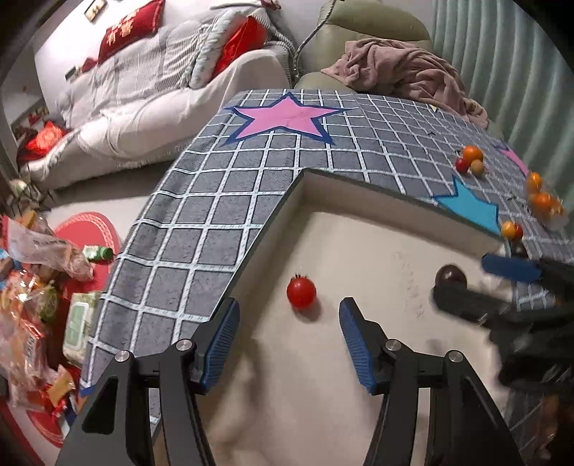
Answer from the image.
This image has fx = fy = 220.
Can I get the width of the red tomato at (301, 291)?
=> 19 millimeters
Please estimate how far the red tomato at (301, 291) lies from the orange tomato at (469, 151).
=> 351 millimeters
